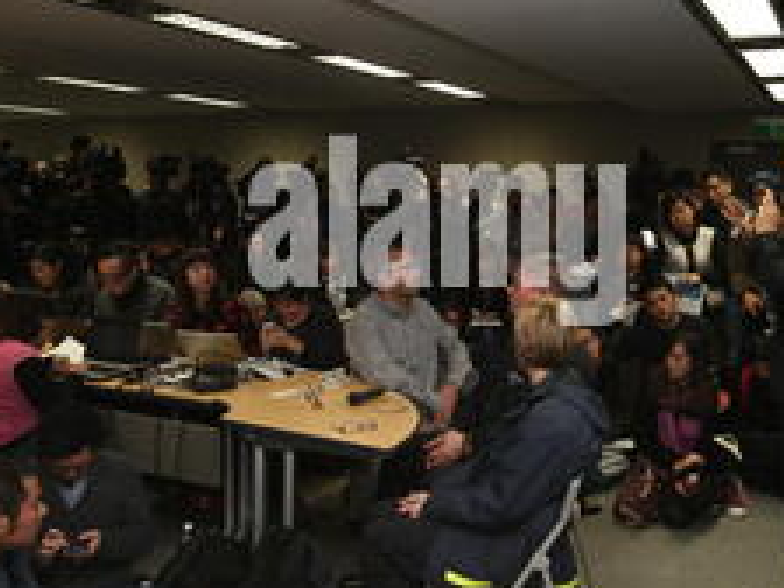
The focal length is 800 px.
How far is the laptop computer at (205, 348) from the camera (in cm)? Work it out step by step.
Endpoints: (175, 346), (243, 349)
Actual size ≈ 33.6 cm
Size in pixels = sqrt((243 - 175)^2 + (349 - 346)^2) = 68 px
Distance = focal length * actual size / size in pixels = 800 * 33.6 / 68 = 395.3 cm
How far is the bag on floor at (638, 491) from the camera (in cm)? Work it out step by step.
Endpoints: (638, 456), (631, 527)
Actual size ≈ 36.5 cm
Size in pixels = sqrt((638 - 631)^2 + (527 - 456)^2) = 71 px
Distance = focal length * actual size / size in pixels = 800 * 36.5 / 71 = 411.3 cm
